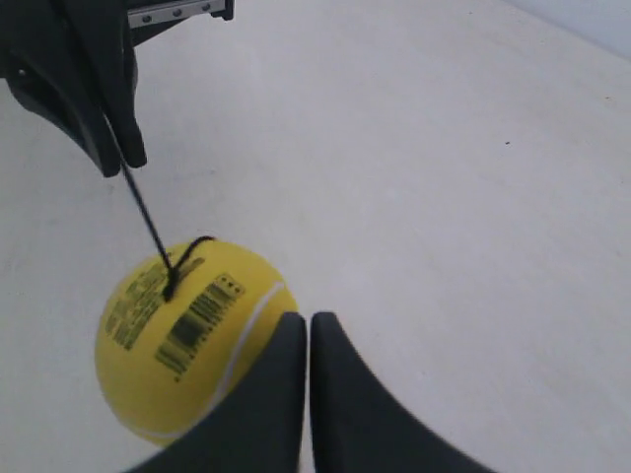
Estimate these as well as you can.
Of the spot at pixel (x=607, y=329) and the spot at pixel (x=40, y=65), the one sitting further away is the spot at pixel (x=607, y=329).
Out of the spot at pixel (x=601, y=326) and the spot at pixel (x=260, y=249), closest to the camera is the spot at pixel (x=601, y=326).
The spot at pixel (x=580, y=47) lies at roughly 387 millimeters from the camera.
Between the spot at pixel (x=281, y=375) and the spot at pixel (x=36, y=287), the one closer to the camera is the spot at pixel (x=281, y=375).
